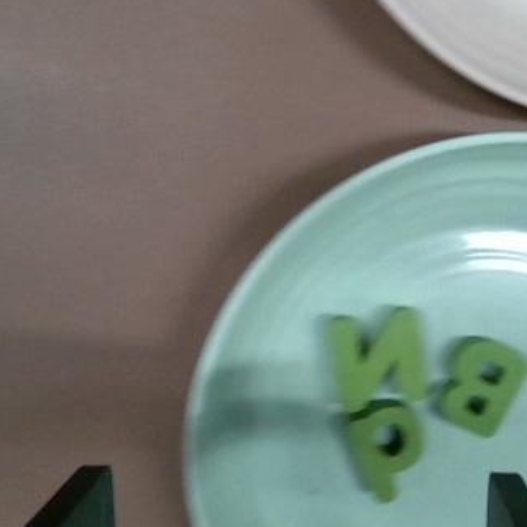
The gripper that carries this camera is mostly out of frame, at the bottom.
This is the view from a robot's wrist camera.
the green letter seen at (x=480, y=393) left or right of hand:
right
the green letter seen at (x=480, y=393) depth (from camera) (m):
0.21
